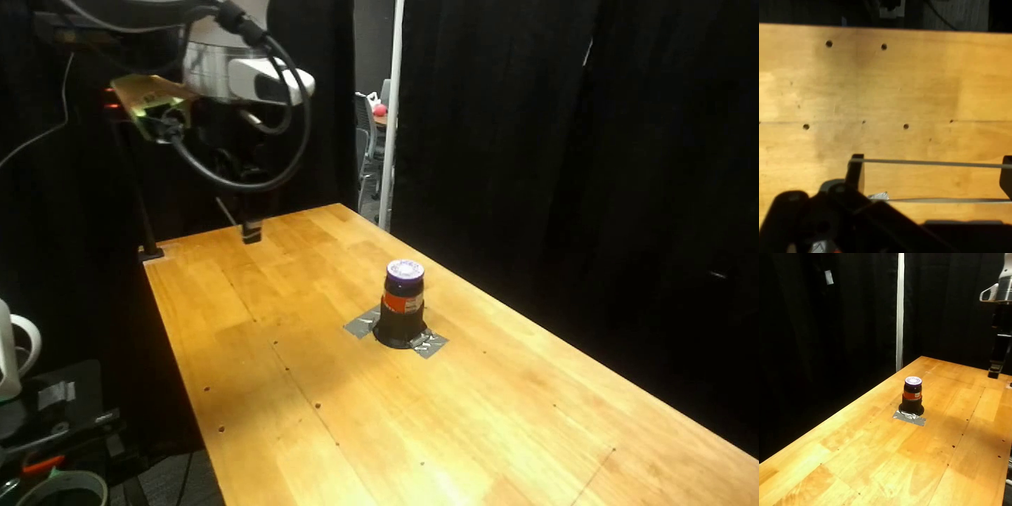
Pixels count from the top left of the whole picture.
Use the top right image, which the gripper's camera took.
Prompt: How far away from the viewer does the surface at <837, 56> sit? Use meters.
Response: The surface at <837, 56> sits about 0.382 m away.

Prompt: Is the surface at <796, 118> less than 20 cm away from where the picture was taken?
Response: No.

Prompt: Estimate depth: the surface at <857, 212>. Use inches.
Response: 3.6 in or so.

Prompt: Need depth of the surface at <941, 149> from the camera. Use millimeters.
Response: I'd say 451 mm.

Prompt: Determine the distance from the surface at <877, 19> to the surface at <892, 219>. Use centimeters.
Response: ~128.1 cm

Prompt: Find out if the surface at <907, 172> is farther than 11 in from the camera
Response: Yes.

